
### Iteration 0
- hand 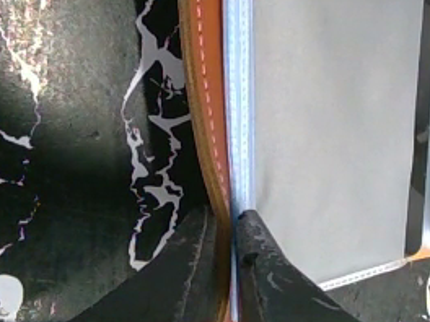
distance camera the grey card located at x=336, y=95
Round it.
6 inches
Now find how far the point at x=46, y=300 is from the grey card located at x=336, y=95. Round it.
3 inches

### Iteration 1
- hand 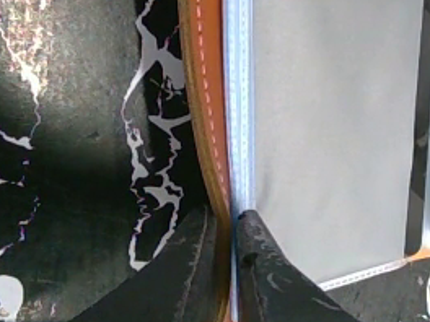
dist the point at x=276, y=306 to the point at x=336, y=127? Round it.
3 inches
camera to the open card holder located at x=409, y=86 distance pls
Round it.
6 inches
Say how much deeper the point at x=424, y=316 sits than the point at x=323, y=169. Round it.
2 inches
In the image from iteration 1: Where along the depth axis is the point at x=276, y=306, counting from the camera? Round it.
4 inches
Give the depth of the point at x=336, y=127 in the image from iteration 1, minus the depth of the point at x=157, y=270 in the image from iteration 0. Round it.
2 inches
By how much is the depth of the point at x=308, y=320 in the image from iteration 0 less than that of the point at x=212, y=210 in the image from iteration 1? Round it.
2 inches
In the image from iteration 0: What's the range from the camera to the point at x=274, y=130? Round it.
6 inches
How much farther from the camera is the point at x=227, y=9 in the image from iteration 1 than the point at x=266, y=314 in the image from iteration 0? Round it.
2 inches
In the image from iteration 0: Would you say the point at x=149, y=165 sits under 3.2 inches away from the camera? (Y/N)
N
